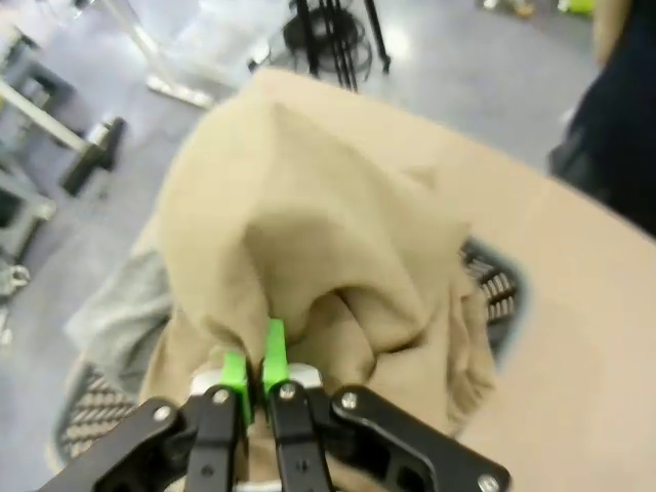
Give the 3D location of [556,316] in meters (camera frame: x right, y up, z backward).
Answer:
(0.206, -0.056, -0.291)

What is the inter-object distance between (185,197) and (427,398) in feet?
0.40

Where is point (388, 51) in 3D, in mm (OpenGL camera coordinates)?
(267, 892, -1457)

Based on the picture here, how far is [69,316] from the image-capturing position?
137.5cm

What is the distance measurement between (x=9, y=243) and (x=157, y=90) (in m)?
1.09

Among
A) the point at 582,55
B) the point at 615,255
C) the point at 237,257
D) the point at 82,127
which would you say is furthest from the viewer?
the point at 82,127

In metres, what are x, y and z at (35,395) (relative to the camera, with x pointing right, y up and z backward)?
(-1.427, -0.684, -1.313)

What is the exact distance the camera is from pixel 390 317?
14.5cm

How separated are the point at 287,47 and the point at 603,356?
171.1 cm

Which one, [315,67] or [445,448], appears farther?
[315,67]

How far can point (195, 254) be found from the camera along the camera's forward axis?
12.2 cm

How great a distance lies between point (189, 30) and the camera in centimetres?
156.1

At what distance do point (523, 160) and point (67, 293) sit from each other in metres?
2.00

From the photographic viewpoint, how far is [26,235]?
1.47 metres

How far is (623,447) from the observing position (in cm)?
23.9

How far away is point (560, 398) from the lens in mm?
270

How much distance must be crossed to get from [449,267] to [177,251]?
0.11 metres

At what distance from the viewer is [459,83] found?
1.36 metres

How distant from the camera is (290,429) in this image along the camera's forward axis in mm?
86

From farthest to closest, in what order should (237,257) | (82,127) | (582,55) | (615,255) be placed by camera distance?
(82,127), (582,55), (615,255), (237,257)

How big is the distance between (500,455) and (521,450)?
20 mm

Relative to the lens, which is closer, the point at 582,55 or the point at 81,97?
the point at 582,55

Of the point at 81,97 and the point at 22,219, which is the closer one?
the point at 22,219
